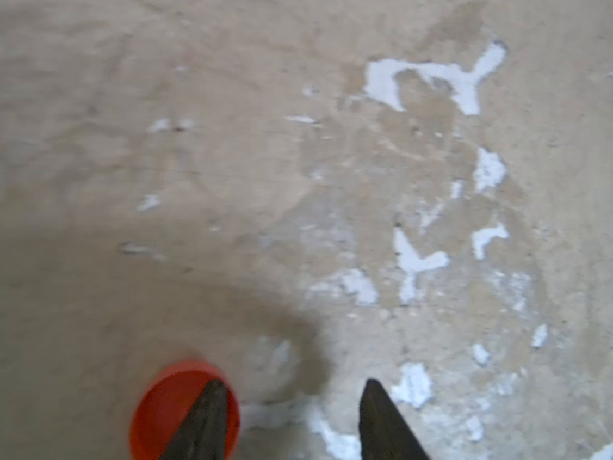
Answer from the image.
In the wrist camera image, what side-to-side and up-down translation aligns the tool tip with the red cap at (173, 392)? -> left: 0.032 m and up: 0.003 m
